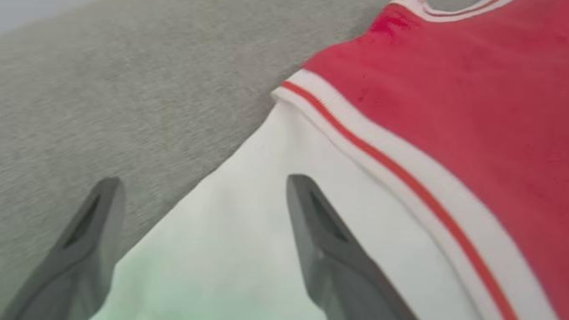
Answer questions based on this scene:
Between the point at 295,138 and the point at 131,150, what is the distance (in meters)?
0.080

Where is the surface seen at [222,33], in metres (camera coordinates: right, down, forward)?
(-0.038, -0.077, 0.244)

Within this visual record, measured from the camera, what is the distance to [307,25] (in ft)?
0.830

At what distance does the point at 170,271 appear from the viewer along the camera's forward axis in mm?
162

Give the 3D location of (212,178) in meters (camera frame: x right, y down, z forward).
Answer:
(-0.032, 0.009, 0.184)

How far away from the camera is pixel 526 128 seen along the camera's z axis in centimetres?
19.6

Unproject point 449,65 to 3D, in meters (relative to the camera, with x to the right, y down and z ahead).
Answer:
(0.083, -0.049, 0.221)

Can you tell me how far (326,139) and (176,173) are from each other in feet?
0.234

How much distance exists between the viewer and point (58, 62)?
0.222 meters

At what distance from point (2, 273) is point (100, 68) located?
12.0 centimetres

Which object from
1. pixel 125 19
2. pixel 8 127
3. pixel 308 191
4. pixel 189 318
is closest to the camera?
pixel 308 191

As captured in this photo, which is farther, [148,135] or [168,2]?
[168,2]

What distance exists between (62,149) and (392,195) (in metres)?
0.155

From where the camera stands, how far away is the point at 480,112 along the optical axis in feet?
0.662

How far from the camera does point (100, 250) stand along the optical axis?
79 mm

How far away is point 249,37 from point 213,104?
0.056 metres

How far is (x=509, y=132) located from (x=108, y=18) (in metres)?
0.230

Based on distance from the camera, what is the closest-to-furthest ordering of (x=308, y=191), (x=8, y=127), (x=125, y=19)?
1. (x=308, y=191)
2. (x=8, y=127)
3. (x=125, y=19)

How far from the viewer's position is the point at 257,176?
185 millimetres

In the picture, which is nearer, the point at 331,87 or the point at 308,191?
the point at 308,191

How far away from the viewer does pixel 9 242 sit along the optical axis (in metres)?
0.166

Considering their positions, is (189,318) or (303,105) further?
(303,105)

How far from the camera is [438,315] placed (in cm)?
15.8
